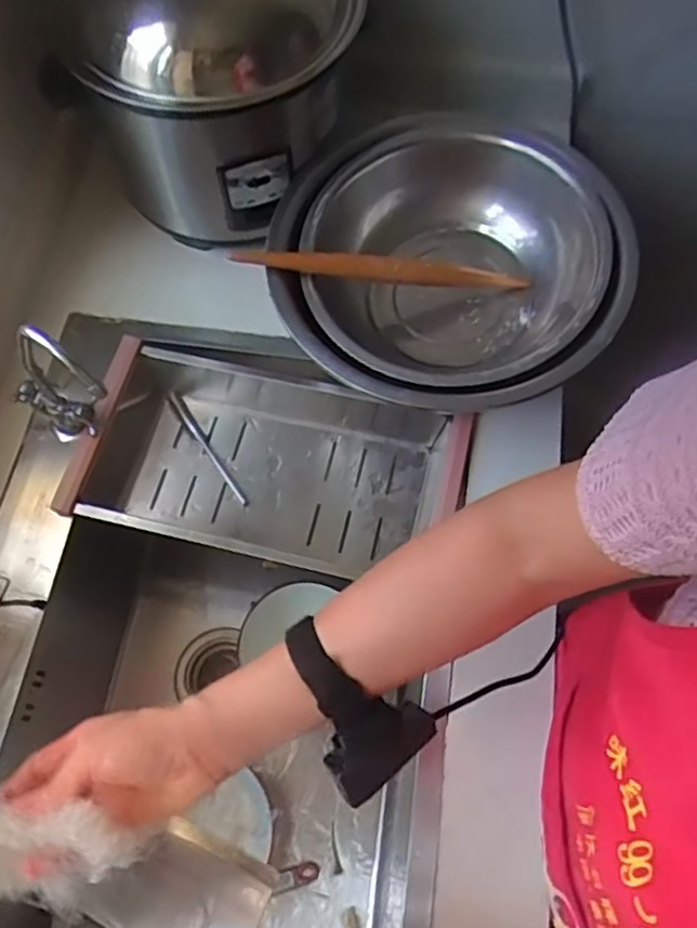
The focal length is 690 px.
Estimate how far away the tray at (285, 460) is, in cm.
72.1
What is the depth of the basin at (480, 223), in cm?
70.4
